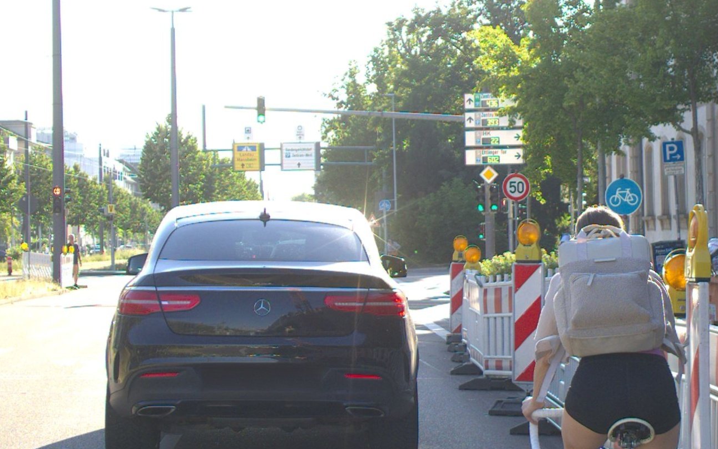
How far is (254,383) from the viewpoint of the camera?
1117cm

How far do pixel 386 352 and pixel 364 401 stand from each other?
32cm

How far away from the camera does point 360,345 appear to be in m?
11.3

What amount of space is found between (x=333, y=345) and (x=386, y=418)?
66 cm

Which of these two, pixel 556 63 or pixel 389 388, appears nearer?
pixel 389 388

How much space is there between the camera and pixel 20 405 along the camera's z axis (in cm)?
1674

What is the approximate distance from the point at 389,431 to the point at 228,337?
1315 mm

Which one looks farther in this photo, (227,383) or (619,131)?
(619,131)

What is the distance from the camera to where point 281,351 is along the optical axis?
11.3 m

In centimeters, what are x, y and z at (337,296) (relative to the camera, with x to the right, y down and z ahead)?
(-12, 43, 1128)

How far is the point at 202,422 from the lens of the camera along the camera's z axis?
1138cm

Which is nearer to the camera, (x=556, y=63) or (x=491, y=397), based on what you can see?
(x=491, y=397)

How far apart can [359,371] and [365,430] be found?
920 millimetres

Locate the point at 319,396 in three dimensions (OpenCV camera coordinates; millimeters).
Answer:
(-234, 1011, 11251)

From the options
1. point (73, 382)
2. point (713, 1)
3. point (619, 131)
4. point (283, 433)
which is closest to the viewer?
point (283, 433)

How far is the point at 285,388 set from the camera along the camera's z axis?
36.9 ft

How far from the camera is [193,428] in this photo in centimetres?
1215

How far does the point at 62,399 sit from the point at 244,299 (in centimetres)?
647

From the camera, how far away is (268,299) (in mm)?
11232

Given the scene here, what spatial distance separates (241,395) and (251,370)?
325 millimetres

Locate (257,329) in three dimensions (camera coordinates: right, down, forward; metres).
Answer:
(-0.60, 0.62, 11.32)

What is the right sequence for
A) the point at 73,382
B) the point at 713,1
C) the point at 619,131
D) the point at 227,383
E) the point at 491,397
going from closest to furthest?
the point at 227,383, the point at 491,397, the point at 73,382, the point at 713,1, the point at 619,131

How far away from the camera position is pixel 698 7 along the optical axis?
2763cm
